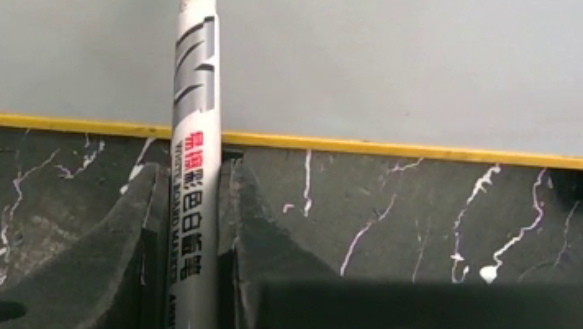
### how much behind pixel (128, 249) is pixel (108, 202)
[cm]
17.4

### Report the depth difference of pixel (542, 261) with respect to pixel (560, 131). [cm]
4.7

### Where along the depth axis is pixel (341, 211), counting from the camera, in cm?
28.7

